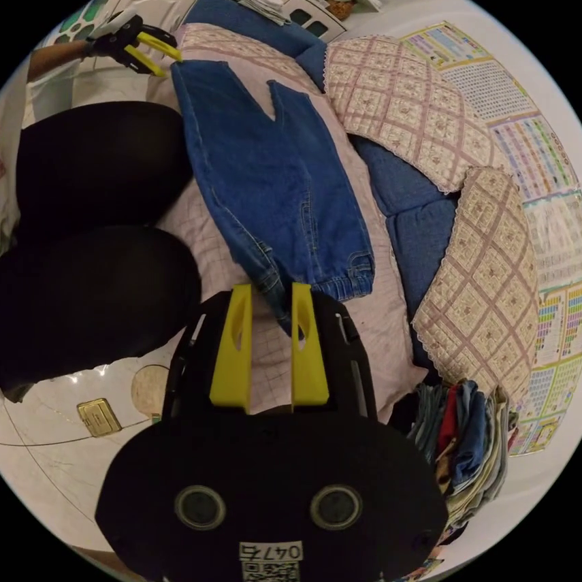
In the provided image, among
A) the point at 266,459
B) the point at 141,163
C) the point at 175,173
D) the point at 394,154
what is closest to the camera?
the point at 266,459

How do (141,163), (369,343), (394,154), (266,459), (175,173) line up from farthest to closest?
(394,154), (369,343), (175,173), (141,163), (266,459)

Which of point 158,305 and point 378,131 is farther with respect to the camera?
point 378,131

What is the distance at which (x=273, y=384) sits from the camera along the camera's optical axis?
0.926 ft

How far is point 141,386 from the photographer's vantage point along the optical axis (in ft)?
1.934

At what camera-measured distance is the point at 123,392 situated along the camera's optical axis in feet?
1.743

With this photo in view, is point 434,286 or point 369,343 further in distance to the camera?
point 434,286

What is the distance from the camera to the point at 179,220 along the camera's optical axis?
25.1 cm

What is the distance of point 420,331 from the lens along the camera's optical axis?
0.643 meters

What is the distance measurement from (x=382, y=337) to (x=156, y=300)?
0.557 meters

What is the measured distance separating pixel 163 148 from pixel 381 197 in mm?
755

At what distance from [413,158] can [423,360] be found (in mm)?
781

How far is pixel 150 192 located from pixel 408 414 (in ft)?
2.563

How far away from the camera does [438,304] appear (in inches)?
22.73

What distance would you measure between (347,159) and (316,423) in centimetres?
73.6

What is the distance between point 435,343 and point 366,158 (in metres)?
0.767

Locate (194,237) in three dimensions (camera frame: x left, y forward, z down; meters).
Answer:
(0.141, 0.250, -0.079)

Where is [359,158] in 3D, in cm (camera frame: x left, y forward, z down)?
(-27.0, 60.2, -50.1)

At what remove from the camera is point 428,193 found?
1.903 feet

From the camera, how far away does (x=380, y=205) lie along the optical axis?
2.277ft

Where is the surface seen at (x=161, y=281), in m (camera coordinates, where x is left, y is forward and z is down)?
(0.151, 0.191, -0.011)

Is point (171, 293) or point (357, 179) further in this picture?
point (357, 179)

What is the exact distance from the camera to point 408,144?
518 mm
